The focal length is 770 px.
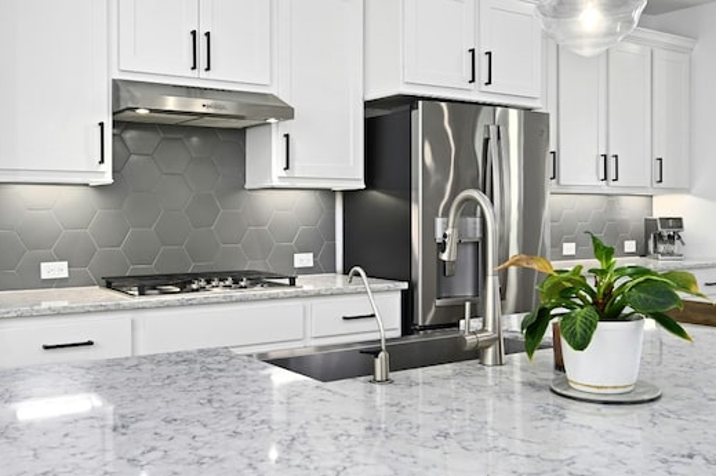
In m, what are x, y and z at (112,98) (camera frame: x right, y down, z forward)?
(-1.04, -0.59, 3.25)

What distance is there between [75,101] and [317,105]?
1185 millimetres

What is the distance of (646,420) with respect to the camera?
52.2 inches

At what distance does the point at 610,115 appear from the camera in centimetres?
513

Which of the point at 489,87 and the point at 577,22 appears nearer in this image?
the point at 577,22

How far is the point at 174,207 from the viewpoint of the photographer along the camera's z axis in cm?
379

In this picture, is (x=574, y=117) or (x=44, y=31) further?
(x=574, y=117)

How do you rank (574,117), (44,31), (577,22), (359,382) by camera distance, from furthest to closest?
(574,117), (44,31), (577,22), (359,382)

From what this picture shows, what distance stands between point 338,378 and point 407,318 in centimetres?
172

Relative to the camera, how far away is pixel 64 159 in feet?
10.3

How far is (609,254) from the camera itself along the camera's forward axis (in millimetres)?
1499

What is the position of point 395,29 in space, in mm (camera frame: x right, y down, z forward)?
(187, -1043, 3831)

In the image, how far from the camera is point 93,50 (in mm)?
3209

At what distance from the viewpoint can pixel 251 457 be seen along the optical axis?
1.09m

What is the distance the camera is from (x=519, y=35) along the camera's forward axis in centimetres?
426

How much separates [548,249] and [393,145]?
107 cm

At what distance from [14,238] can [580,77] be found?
3498mm

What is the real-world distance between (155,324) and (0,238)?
0.86 meters

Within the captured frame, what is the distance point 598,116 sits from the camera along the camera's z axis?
199 inches

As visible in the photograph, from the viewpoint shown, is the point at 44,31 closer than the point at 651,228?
Yes

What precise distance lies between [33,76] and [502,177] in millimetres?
2304

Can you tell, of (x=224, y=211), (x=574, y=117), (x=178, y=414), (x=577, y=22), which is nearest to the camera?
(x=178, y=414)

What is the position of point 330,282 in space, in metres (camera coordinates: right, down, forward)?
(-0.14, 0.22, 3.88)
